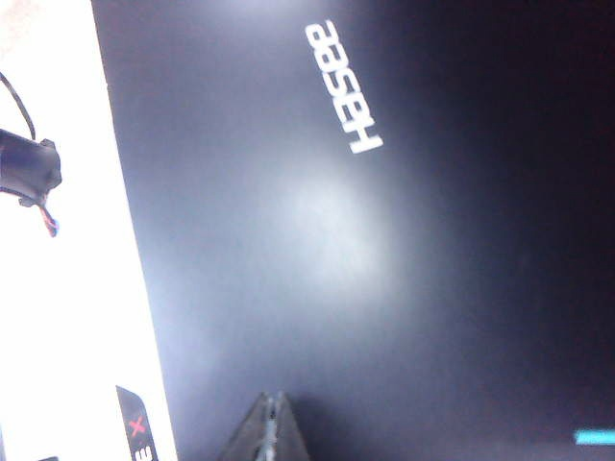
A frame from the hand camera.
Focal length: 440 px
how far away is point (413, 352) from the camera in this shot
(Unit: cm) Use a full sentence.
The distance between the lens and point (413, 352) is 19.1 cm.
What's the camera depth reading for point (104, 183)? (Unit: cm) Use a full sentence.
Point (104, 183) is at a depth of 40.8 cm.
How much is the distance from point (104, 183) to point (18, 151)? (Unit: cm) Use a full sentence.
distance from point (104, 183) to point (18, 151) is roughly 7.9 cm
